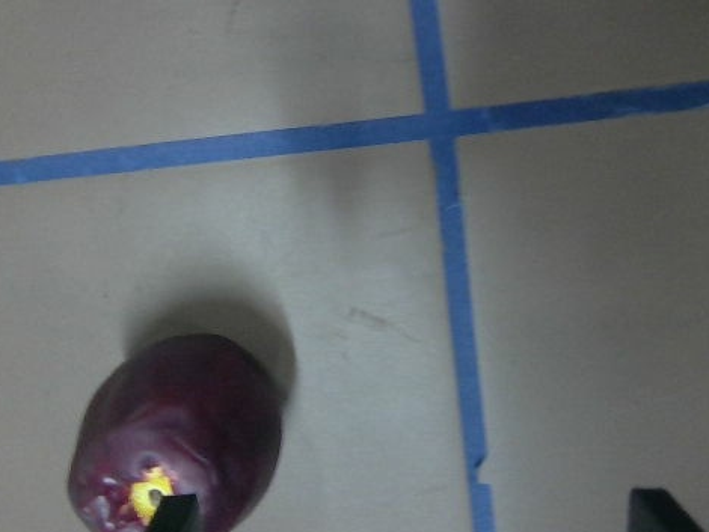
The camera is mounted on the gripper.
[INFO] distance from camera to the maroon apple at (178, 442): 0.238 meters.
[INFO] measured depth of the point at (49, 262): 0.284 meters.
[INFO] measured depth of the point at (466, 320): 0.280 meters.
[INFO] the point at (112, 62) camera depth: 0.257 meters.
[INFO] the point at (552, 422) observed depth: 0.292 meters.
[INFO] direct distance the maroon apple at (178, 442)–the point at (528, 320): 0.140 meters.
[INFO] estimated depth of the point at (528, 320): 0.278 meters.
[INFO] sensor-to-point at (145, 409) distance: 0.242 meters.
